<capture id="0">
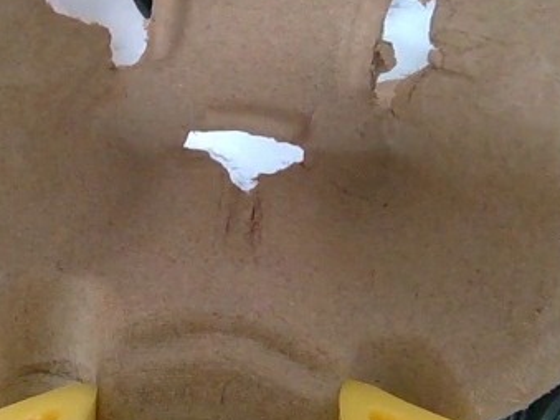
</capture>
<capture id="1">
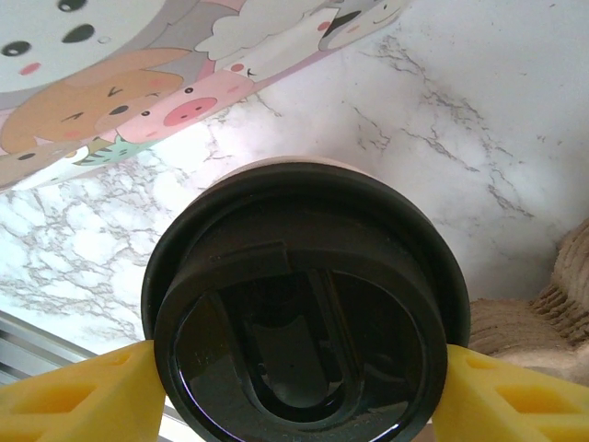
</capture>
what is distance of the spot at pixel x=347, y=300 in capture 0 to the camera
about 0.10 m
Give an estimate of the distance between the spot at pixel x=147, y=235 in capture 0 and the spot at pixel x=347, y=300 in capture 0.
about 0.03 m
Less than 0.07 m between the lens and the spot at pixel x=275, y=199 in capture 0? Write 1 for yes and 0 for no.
0
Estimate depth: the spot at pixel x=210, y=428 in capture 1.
about 0.09 m
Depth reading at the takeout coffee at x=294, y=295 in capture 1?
about 0.08 m
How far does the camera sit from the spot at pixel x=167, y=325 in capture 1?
about 0.08 m
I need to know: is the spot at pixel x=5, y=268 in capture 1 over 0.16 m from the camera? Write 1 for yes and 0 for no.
1
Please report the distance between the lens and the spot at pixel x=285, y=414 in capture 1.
about 0.09 m
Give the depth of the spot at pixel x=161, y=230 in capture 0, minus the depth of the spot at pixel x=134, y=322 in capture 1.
-0.16 m
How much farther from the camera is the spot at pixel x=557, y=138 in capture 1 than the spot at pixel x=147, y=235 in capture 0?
0.09 m
